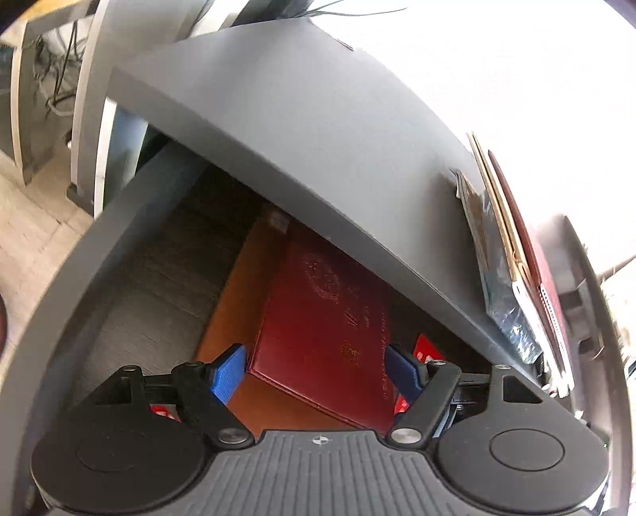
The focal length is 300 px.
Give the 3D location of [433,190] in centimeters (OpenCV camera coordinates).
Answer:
(9.4, -7.7, 23.4)

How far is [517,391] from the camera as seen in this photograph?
0.075 metres

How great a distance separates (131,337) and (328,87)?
0.237 m

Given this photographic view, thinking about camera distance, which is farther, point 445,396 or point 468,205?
point 468,205

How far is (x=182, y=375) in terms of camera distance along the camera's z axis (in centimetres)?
8.9

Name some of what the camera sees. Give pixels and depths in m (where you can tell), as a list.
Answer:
- dark red booklet [322,318]
- orange folder [235,302]: 0.227 m
- grey desktop [302,131]: 0.145 m
- drawer [84,278]: 0.101 m

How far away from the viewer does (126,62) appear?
3.38 inches

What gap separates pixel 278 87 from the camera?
0.498ft

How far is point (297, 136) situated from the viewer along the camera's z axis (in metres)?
0.140

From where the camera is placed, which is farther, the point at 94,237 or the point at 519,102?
the point at 519,102

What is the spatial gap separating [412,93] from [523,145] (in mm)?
274

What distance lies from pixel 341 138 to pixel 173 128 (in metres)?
0.102

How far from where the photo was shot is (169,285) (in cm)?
20.6

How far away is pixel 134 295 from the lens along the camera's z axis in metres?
0.184

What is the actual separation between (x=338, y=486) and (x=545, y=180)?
74.2 cm

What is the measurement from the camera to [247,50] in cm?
15.4

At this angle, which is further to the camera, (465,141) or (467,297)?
(465,141)

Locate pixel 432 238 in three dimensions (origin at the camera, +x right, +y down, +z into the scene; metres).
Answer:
(0.073, -0.028, 0.188)
